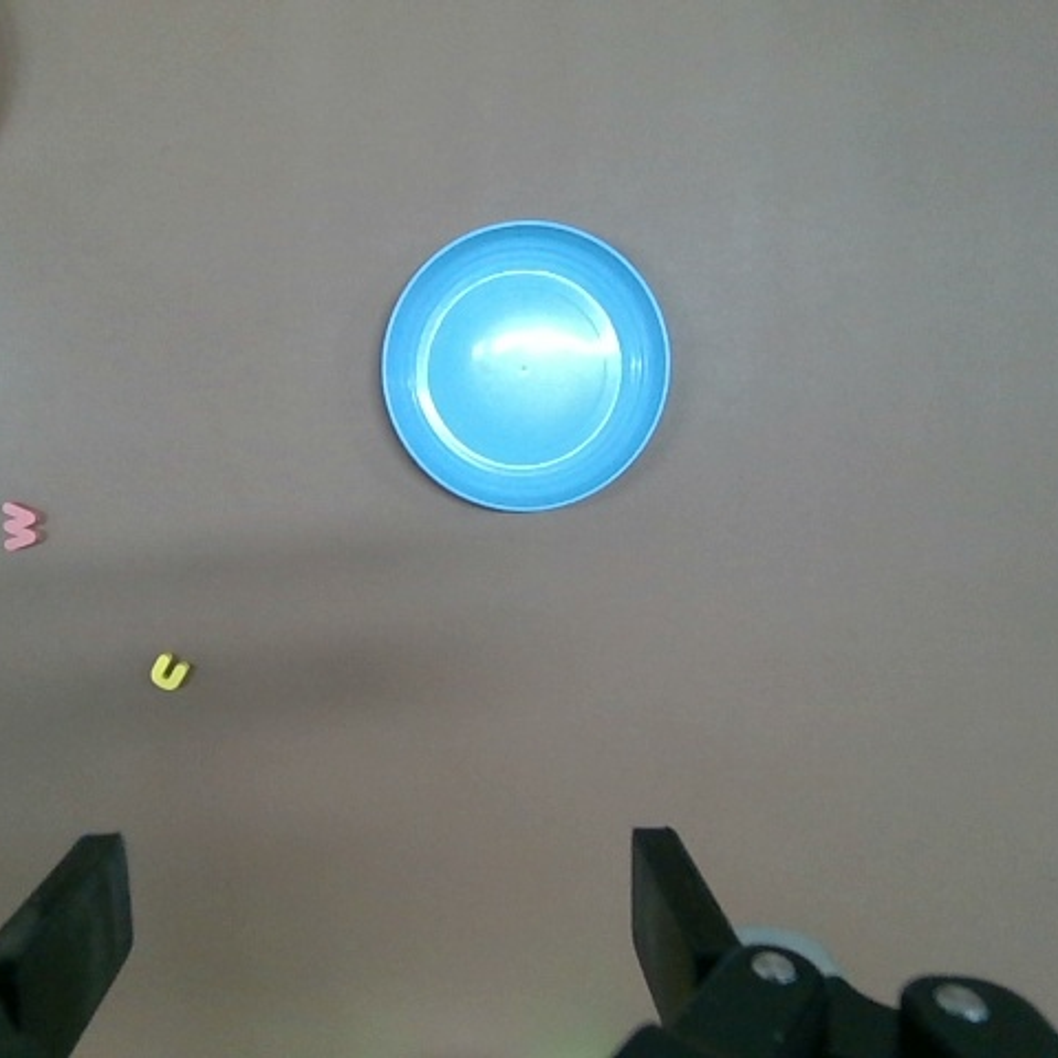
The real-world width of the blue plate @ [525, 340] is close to 19.5 centimeters.
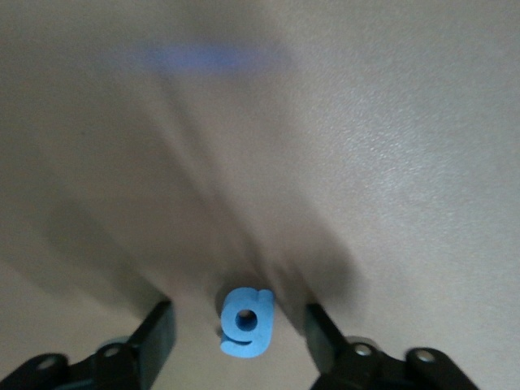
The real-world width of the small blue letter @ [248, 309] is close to 2.3 centimeters.
